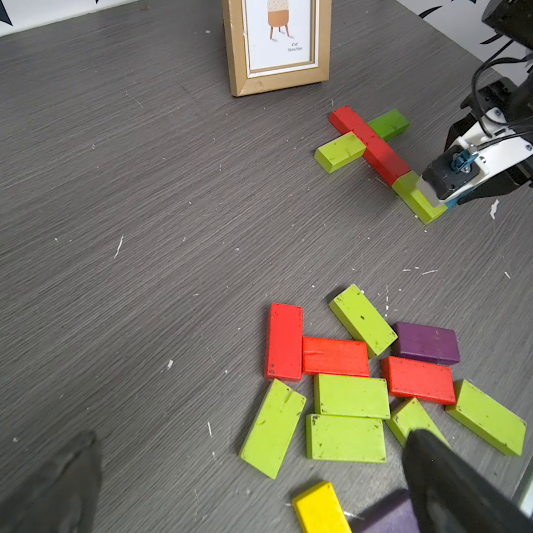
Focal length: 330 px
To fit around the lime green block located at (479, 412), the fingers should spread 3.2 centimetres.
